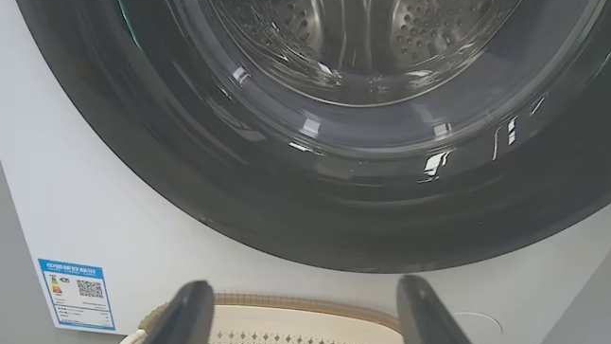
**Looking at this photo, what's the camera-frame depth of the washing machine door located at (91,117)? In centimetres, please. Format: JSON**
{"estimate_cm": 35.4}

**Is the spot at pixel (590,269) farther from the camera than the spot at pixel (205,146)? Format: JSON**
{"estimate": true}

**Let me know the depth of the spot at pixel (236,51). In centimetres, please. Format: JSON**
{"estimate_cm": 37.8}

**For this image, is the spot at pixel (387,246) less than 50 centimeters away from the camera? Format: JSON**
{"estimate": true}

